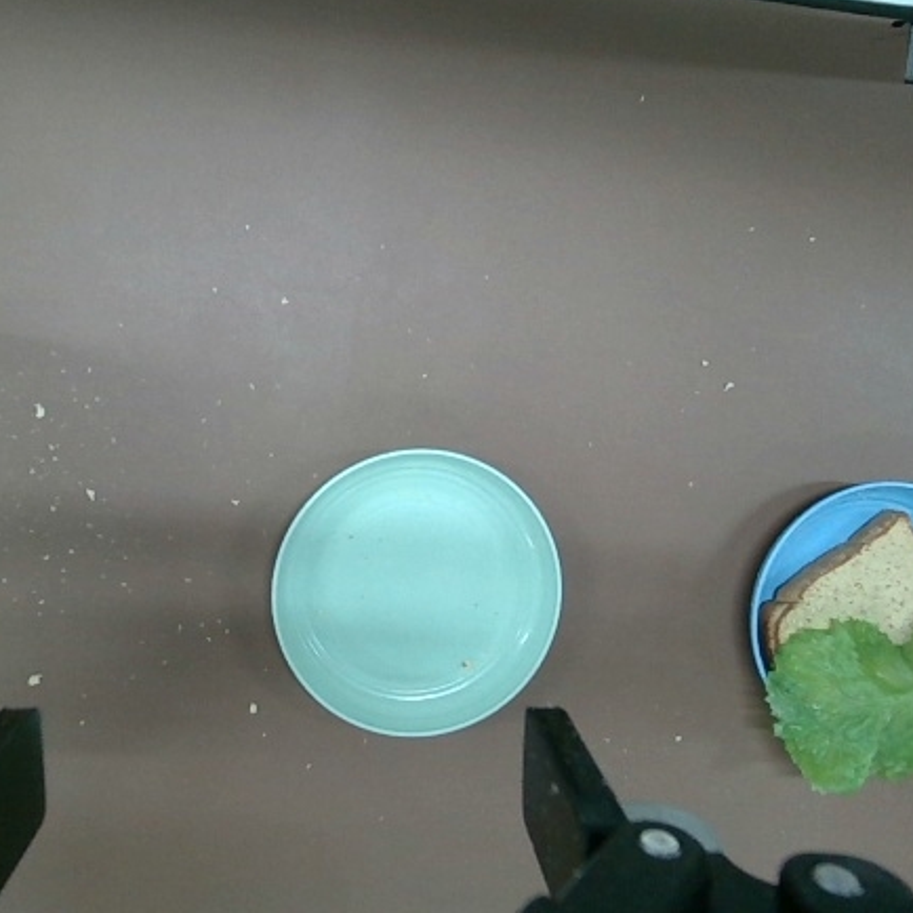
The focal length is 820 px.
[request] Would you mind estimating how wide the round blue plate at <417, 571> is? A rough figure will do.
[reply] That'd be about 20 cm.
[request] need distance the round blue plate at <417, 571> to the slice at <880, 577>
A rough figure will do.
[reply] Straight line: 33 cm.
